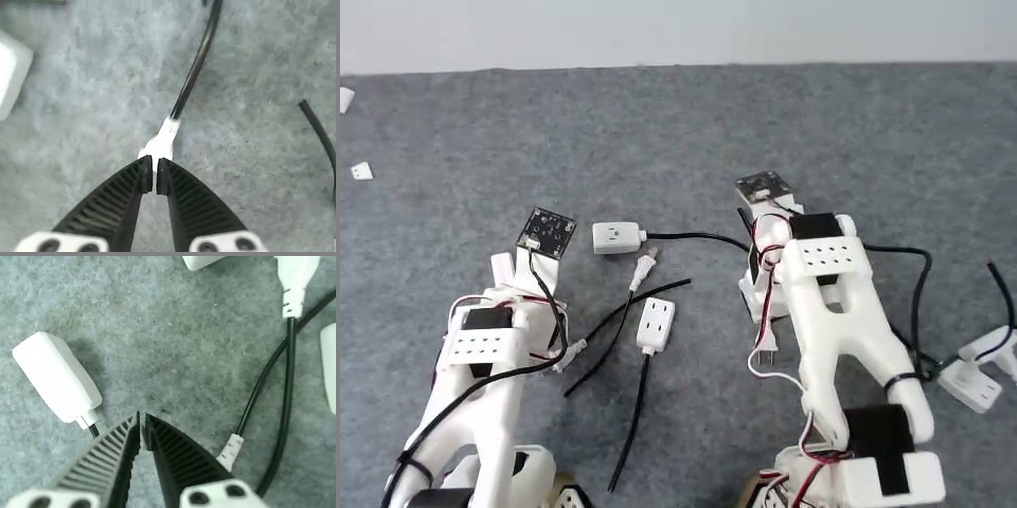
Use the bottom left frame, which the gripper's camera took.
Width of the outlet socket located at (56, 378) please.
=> 1 inch
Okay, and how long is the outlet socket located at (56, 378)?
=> 2 inches
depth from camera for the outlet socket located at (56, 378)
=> 5 inches
